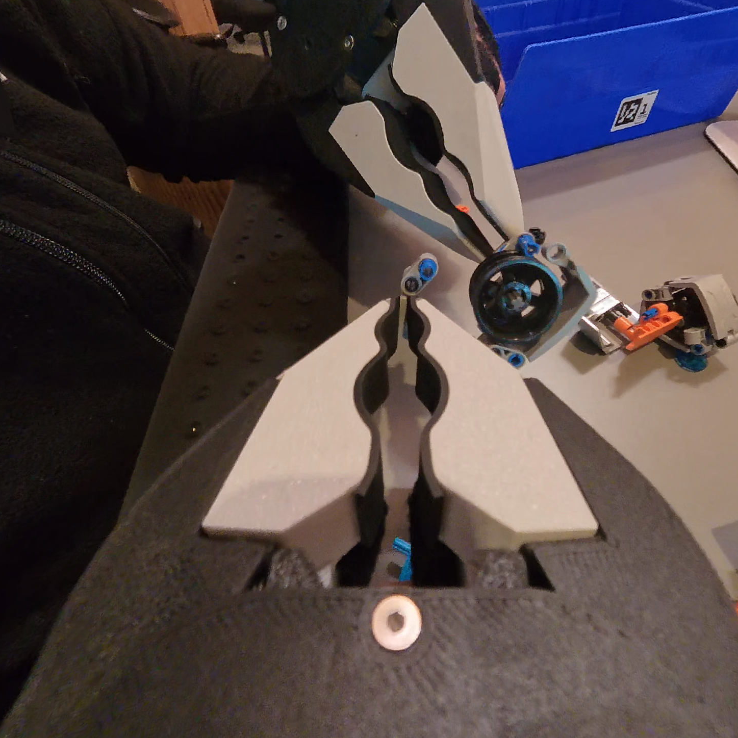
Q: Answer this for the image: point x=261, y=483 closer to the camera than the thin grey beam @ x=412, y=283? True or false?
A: true
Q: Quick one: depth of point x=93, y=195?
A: 9.1 in
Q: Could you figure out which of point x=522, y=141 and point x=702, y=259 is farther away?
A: point x=522, y=141
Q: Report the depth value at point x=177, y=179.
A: 16.3 in
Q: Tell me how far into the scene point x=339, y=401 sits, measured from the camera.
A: 3.5 in
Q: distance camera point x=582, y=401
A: 8.7 in
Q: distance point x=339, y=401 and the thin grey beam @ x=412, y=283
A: 2.7 in
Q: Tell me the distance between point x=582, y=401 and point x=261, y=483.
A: 7.9 in
